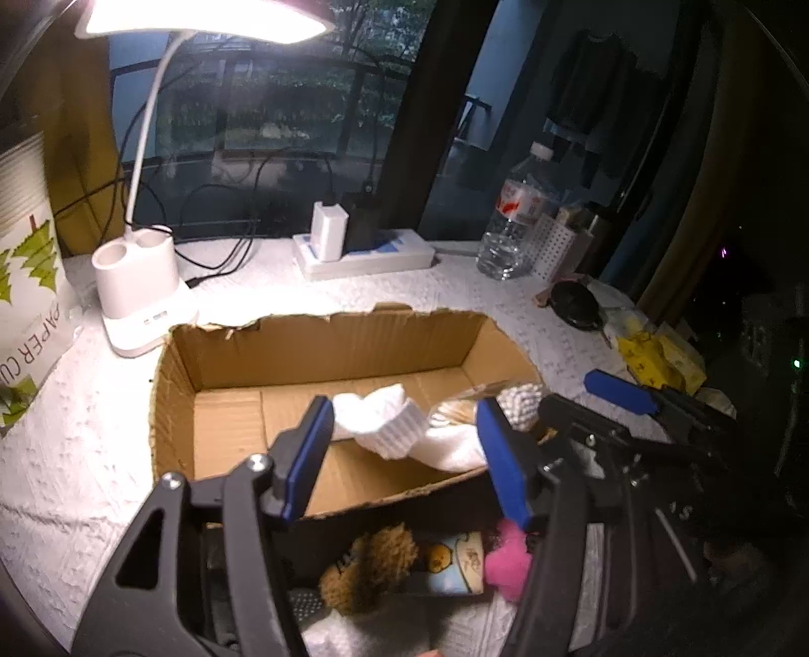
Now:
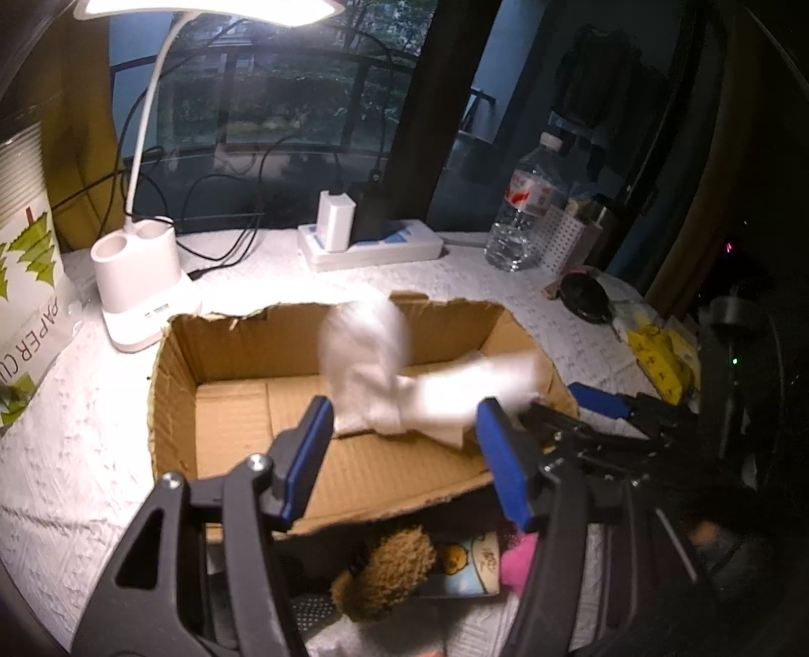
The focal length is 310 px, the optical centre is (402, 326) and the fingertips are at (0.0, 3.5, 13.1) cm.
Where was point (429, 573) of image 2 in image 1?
[411, 569]
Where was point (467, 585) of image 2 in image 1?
[452, 584]
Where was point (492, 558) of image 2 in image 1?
[476, 557]
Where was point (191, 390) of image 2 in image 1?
[190, 396]
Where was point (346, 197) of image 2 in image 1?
[338, 208]
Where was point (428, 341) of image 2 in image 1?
[413, 350]
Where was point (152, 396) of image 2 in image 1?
[154, 398]
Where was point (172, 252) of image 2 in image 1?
[170, 261]
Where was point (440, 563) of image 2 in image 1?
[424, 562]
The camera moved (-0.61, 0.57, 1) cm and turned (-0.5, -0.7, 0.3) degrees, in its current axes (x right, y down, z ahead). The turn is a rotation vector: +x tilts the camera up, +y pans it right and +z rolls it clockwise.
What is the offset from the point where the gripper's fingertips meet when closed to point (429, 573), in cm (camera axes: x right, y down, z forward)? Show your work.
Match in image 1: (411, 569)
Lens distortion: too large to triangulate
Estimated depth ≈ 13.0 cm
Right of the camera ≈ 1.5 cm
Down from the camera ≈ 13.7 cm
Offset = (right, down, depth) - fingertips = (1.5, 13.7, 13.0) - (0.0, 3.5, 13.1) = (1.5, 10.2, -0.1) cm
If I closed now, would that point be between the fingertips? no
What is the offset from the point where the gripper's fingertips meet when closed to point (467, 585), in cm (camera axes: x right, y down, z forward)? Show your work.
Match in image 1: (452, 584)
Lens distortion: too large to triangulate
Estimated depth ≈ 12.8 cm
Right of the camera ≈ 3.8 cm
Down from the camera ≈ 14.8 cm
Offset = (right, down, depth) - fingertips = (3.8, 14.8, 12.8) - (0.0, 3.5, 13.1) = (3.8, 11.3, -0.3) cm
If I closed now, would that point be between the fingertips? no
